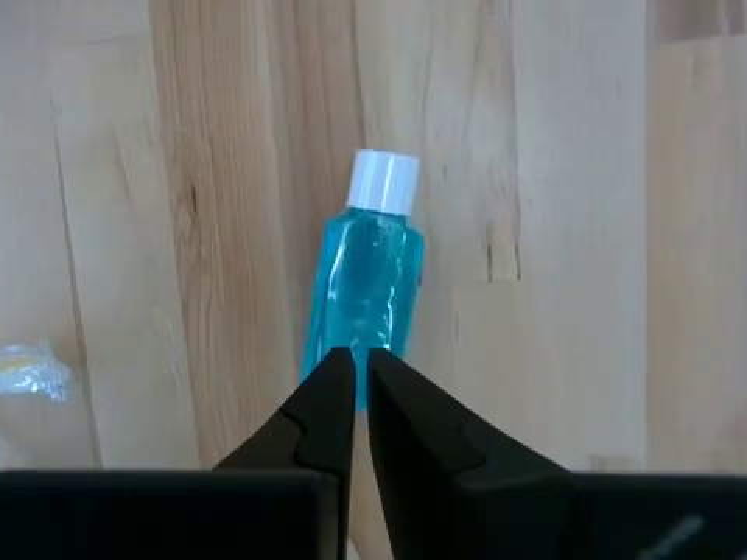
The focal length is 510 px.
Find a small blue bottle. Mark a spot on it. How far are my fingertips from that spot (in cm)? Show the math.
Where the fingertips would meet: pixel (360, 368), depth ≈ 10.9 cm
Small blue bottle: pixel (368, 274), depth ≈ 17.4 cm
Forward = object depth − fingertip depth = 17.4 − 10.9 = 6.5 cm
Right of the fingertips ≈ 0.9 cm
Down from the fingertips ≈ -2.1 cm
Straight-line distance = √(forward² + right² + down²) = √(6.5² + 0.9² + (-2.1)²) = 6.9 cm
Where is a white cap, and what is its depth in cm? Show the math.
Position in the image: (385, 170)
Edges: (352, 176), (414, 187)
Size in the image = √((414 − 352)² + (187 − 176)²) = 63 px
Physical size ≈ 2.2 cm
Depth = focal length × physical size / size in the image = 510 × 2.2 / 63 = 17.8 cm
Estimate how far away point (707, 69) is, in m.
0.171
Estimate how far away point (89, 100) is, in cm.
19.6
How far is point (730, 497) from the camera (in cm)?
3.5
